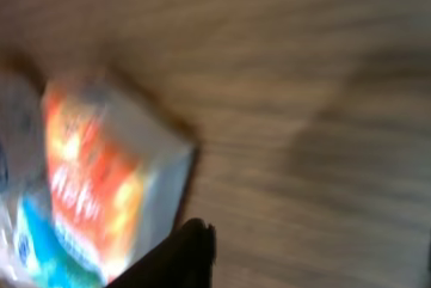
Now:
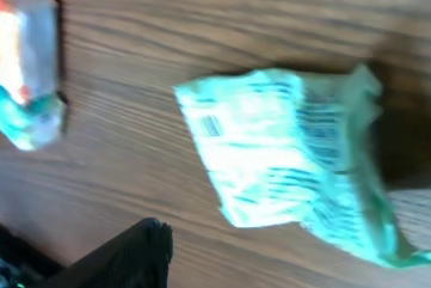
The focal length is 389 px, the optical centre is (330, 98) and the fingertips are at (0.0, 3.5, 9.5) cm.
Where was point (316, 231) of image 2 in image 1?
out of view
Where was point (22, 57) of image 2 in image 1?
[135, 236]
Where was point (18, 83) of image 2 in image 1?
[117, 270]
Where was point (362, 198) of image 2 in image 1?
out of view
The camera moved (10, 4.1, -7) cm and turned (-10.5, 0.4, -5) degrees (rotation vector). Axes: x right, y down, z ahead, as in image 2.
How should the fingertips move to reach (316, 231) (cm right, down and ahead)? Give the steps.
In image 1: out of view, so can't triangulate
Estimated depth ≈ 14.1 cm
Right of the camera = (x − centre x) × depth / focal length = (316 − 330) × 14.1 / 389 = -0.5 cm
Down from the camera = (y − centre y) × depth / focal length = (231 − 98) × 14.1 / 389 = 4.8 cm
From the fingertips = (right, down, depth) − fingertips = (-0.5, 4.8, 14.1) − (0.0, 3.5, 9.5) = (-0.5, 1.3, 4.6) cm
Is that point where the fingertips would close? no
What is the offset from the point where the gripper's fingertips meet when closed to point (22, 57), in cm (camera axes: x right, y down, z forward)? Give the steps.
In image 1: (135, 236)
Lens distortion: small
With the camera's turn undone = (135, 236) rotated by (10.5, -0.4, 5) degrees = (132, 144)
Shift in x = 132 − 22 = 110 px
Pixels from centre = 132 − 330 = -198 px
Depth = (focal length × move right − pixels from centre × move ahead) / shift = (389 × 10 − (-198) × (-7)) / 110 = (3890 − 1386) / 110 = 2504 / 110 = 22.8 cm
Right of the camera ≈ -18.4 cm
Down from the camera ≈ -2.4 cm
From the fingertips = (right, down, depth) − fingertips = (-18.4, -2.4, 22.8) − (0.0, 3.5, 9.5) = (-18.4, -5.9, 13.3) cm
Is that point where the fingertips would close? no
